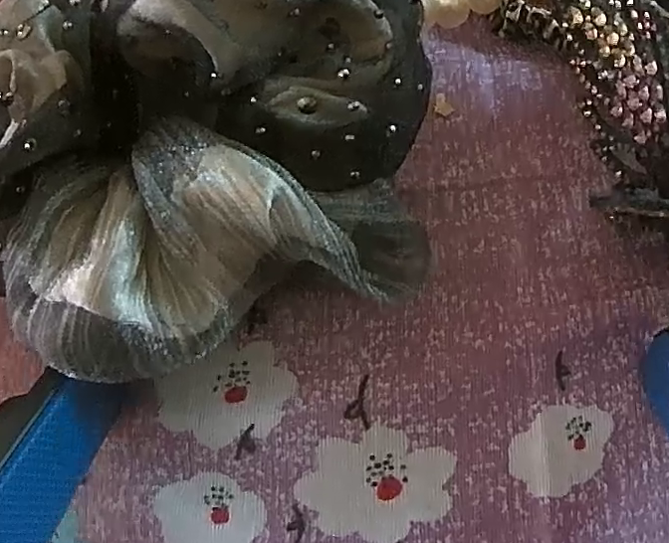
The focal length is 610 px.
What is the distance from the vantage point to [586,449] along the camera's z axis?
10.7cm

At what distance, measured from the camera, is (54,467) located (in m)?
0.090

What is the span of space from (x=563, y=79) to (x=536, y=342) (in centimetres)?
6.6

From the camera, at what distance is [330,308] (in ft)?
0.398

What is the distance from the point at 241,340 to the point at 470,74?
8.1 centimetres

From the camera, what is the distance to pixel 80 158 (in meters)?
0.097

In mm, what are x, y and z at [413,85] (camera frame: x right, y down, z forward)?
(14, -33, 103)

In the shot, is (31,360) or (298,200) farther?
(31,360)

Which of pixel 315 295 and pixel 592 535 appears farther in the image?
pixel 315 295

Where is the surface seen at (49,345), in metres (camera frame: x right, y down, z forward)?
(-0.048, 0.014, 0.095)

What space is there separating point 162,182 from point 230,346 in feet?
0.127

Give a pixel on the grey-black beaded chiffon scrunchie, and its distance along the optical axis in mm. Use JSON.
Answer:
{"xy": [183, 124], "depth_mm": 98}

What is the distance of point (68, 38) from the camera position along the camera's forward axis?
3.69 inches

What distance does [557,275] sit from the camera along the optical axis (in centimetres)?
11.9

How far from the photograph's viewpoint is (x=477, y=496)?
0.348ft

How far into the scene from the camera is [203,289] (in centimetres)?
10.0

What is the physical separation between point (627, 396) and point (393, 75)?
0.076 meters

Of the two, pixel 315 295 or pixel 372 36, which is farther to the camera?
pixel 315 295
